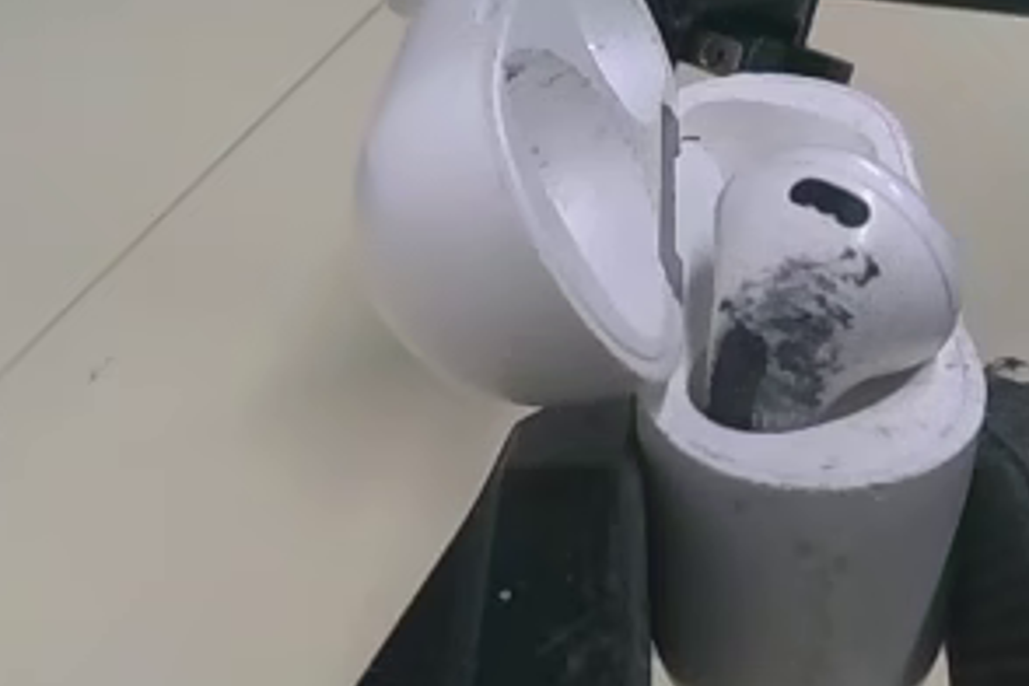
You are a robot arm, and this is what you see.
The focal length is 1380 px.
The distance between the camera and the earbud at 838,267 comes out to 7.6 cm.
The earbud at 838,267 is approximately 1.4 cm in width.
